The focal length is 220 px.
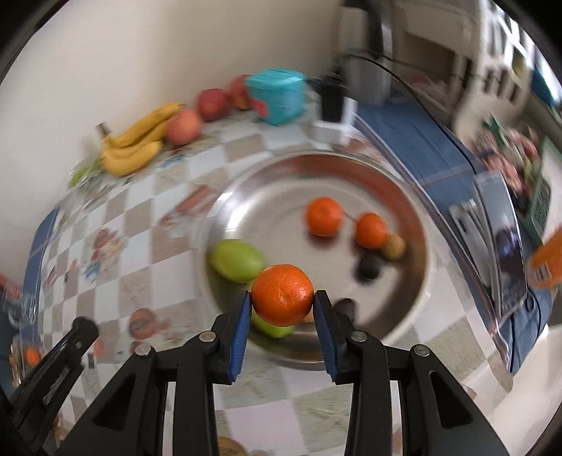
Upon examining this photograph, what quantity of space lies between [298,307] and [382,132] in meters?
0.33

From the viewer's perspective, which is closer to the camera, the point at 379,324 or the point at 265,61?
the point at 379,324

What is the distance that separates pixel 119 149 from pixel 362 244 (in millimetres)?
506

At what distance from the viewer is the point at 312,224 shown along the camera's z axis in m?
0.21

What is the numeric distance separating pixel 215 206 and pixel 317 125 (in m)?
0.19

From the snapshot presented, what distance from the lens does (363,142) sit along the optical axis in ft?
0.94

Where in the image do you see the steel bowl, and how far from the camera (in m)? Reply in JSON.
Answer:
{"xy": [415, 218], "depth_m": 0.186}

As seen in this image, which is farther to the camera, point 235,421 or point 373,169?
point 373,169

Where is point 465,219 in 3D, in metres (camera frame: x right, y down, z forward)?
(0.237, -0.028, 0.199)

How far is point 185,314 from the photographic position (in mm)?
207

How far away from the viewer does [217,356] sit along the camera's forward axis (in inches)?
2.64

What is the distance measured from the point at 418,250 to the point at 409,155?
175 millimetres

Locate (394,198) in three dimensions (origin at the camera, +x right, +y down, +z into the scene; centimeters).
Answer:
(12.4, -4.7, 20.9)

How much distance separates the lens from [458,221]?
201 mm

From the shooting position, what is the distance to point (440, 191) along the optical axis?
228 mm

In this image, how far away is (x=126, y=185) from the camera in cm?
33.3

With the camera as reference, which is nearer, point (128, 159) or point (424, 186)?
point (424, 186)

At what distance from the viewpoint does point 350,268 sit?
8.03 inches
